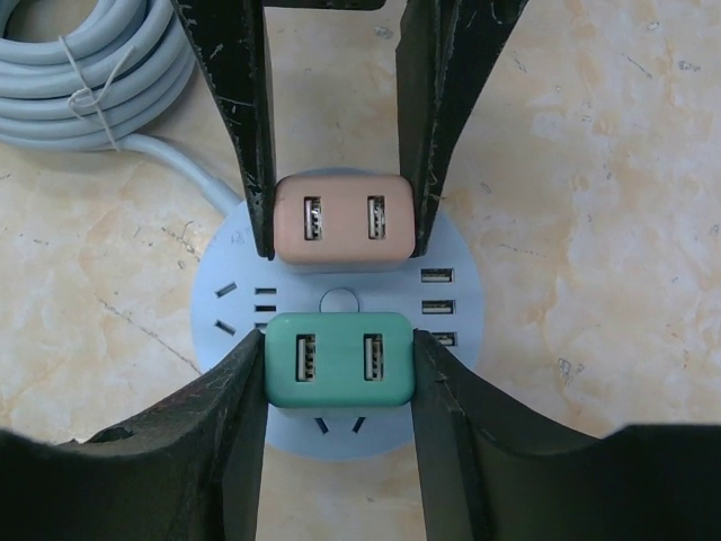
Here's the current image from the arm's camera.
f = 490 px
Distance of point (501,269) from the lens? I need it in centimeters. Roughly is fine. 22 centimeters, roughly.
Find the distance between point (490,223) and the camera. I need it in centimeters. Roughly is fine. It's roughly 22 centimeters from the lens.
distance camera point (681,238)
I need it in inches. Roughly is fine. Roughly 9 inches from the viewpoint.
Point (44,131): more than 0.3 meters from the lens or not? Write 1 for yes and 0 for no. 0
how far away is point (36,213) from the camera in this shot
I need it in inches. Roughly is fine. I'd estimate 8 inches.
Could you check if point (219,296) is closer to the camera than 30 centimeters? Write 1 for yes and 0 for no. 1
